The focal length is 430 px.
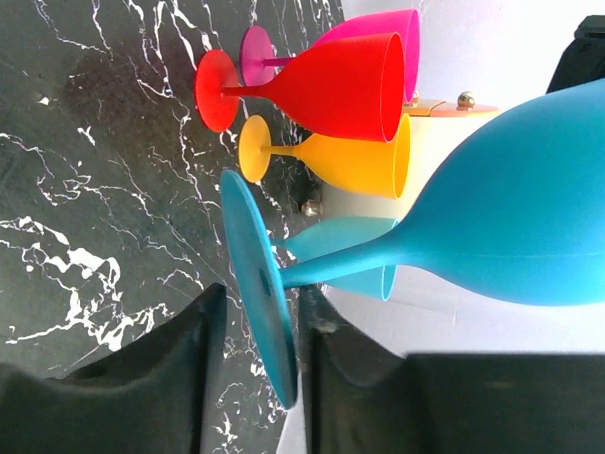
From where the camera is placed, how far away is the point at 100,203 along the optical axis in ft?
0.954

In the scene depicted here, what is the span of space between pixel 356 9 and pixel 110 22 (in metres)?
0.562

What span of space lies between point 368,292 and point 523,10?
544mm

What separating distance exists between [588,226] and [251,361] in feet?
1.565

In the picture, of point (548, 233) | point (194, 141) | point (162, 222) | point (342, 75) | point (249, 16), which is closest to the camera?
point (548, 233)

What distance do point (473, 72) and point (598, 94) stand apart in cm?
72.7

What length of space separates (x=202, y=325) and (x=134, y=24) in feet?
0.861

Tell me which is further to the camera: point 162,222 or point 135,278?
point 162,222

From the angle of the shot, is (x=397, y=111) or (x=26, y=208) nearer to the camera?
(x=26, y=208)

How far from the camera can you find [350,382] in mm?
74

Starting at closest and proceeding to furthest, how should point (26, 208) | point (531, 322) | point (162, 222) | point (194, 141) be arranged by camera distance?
point (26, 208) → point (162, 222) → point (194, 141) → point (531, 322)

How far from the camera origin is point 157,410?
0.083m

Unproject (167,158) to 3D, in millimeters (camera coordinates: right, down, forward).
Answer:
(-111, -56, 351)

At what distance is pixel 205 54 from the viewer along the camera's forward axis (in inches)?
15.07

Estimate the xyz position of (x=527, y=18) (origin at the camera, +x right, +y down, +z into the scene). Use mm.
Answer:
(348, -323, 689)

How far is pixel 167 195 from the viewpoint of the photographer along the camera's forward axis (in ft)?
1.175

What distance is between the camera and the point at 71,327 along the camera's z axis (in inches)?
10.99

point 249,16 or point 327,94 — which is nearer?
point 327,94

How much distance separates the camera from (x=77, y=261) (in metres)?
0.278

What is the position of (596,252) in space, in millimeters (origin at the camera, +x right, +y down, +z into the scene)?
(86, 8, 130)

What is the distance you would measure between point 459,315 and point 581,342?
179mm

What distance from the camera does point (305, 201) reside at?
0.654 metres

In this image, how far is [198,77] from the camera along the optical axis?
0.377m
